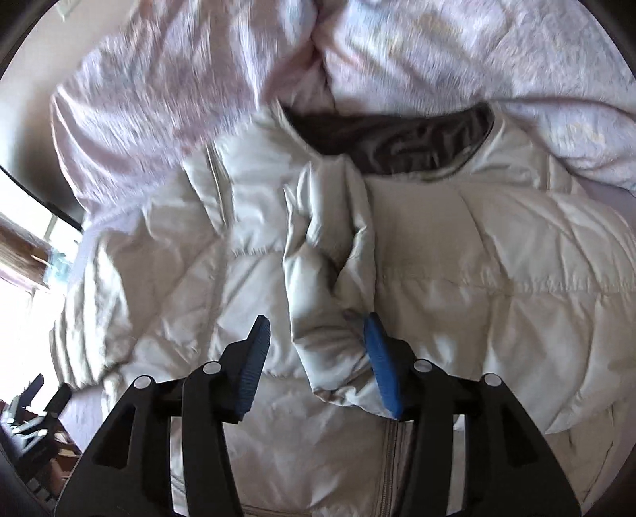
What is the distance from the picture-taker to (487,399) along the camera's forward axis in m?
0.05

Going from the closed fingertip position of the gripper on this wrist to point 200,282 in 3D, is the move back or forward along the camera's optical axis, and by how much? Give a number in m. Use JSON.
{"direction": "forward", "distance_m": 0.040}

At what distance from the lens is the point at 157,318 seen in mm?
161

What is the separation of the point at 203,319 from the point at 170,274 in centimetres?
5.8

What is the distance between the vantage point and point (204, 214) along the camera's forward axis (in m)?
0.20

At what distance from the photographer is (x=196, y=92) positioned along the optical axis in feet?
0.64

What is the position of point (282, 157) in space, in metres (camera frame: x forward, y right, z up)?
(0.181, -0.025, 0.079)

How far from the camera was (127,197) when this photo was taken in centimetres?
30.0

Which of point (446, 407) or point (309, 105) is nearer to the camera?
point (446, 407)

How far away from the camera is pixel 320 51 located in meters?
0.18

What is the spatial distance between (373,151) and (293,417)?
0.640 ft

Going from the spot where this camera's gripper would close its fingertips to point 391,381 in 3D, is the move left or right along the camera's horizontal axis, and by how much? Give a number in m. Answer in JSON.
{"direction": "right", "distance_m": 0.024}

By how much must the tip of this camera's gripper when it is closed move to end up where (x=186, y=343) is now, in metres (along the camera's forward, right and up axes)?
(0.016, -0.089, -0.022)

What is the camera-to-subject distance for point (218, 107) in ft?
0.70

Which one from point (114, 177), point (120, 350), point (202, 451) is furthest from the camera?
point (114, 177)

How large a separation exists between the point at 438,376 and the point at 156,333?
18.4 cm

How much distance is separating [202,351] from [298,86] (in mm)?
237

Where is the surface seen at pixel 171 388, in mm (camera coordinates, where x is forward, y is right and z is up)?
(66, -50, -46)

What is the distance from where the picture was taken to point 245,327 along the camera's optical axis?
5.60 inches

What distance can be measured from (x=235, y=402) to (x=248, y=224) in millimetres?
140

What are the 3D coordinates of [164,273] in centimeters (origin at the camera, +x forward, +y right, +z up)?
(17.7, -12.6, -1.3)

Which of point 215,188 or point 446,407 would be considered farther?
point 215,188

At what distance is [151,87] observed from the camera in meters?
0.18

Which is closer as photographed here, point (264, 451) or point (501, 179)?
point (264, 451)

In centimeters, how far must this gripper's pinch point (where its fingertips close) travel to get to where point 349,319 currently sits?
2.9

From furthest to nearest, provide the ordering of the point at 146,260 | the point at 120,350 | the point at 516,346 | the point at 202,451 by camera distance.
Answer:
the point at 146,260 > the point at 120,350 > the point at 516,346 > the point at 202,451

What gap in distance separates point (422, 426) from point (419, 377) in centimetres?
2.0
